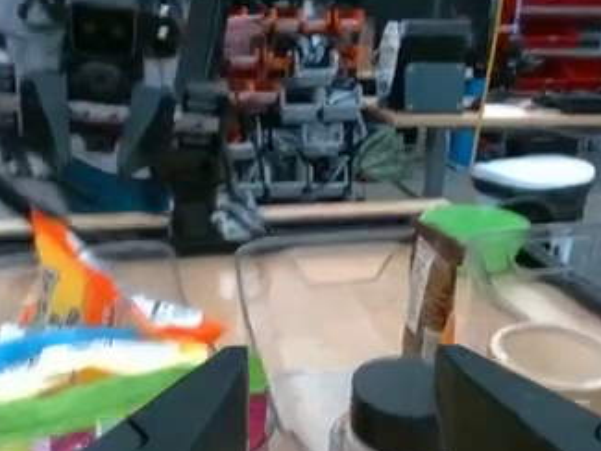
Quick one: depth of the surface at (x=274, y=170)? 241.2 centimeters
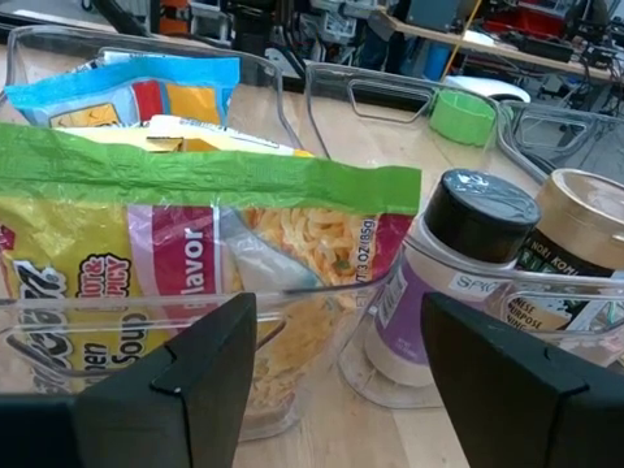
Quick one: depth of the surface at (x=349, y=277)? 13.9 centimeters
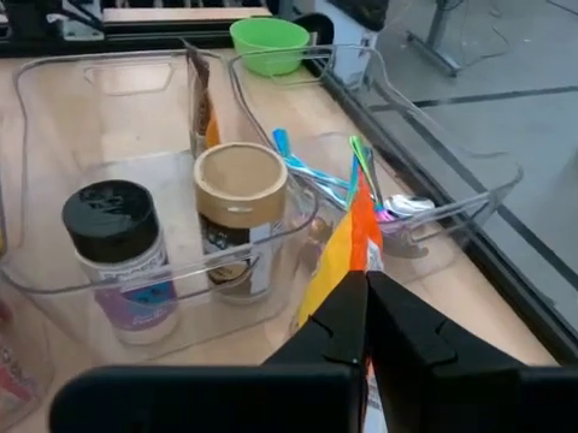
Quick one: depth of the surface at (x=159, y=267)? 23.1 centimeters
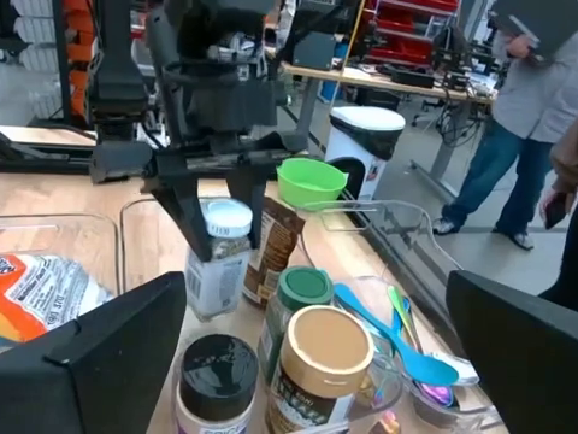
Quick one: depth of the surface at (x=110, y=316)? 7.4 centimeters
